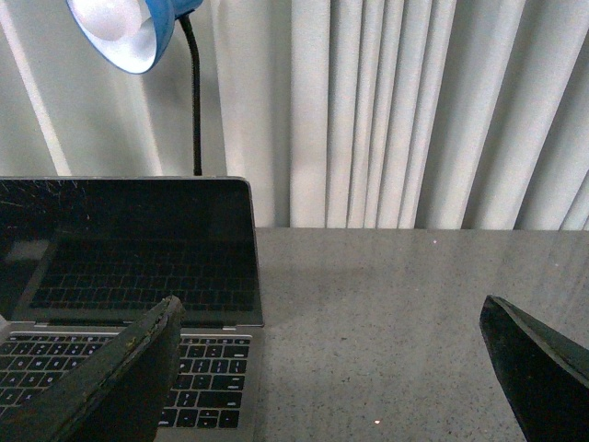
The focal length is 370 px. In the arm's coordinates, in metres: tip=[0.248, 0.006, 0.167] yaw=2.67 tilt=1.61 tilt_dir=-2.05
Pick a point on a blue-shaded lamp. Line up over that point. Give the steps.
Blue-shaded lamp: at (130, 32)
Going straight down, the gripper lands: below the picture
Error right in the picture: about -0.162 m
Error up in the picture: about 0.311 m
Picture right, in the arm's axes = (cos(yaw), sin(yaw)) = (cos(2.67), sin(2.67)) = (-0.891, 0.454)
Picture up, in the arm's axes = (-sin(yaw), cos(yaw)) = (-0.454, -0.891)
Move = error right * picture right + error up * picture up = -0.162 * (-0.891, 0.454) + 0.311 * (-0.454, -0.891) = (0.003, -0.351) m
Target = tip + move = (0.248, 0.006) + (0.003, -0.351) = (0.251, -0.345) m
Length of the move = sqrt(0.003^2 + (-0.351)^2) = 0.351 m
Lined up before the move (within 0.02 m)? 0.351 >= 0.02, so no
